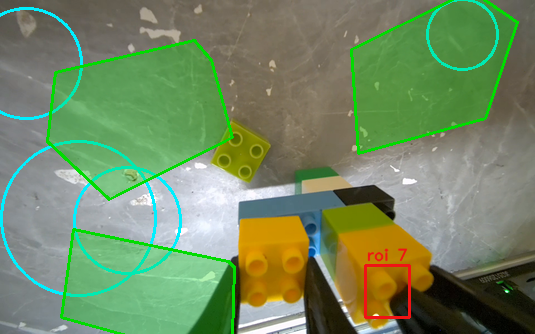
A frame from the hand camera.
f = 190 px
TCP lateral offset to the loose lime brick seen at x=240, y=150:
Left by 0.8 inches
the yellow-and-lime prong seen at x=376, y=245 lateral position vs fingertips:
Right by 1.8 inches
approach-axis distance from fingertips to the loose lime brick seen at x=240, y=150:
2.2 inches
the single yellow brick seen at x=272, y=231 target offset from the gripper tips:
Right by 0.1 inches, up by 0.8 inches and forward by 0.1 inches
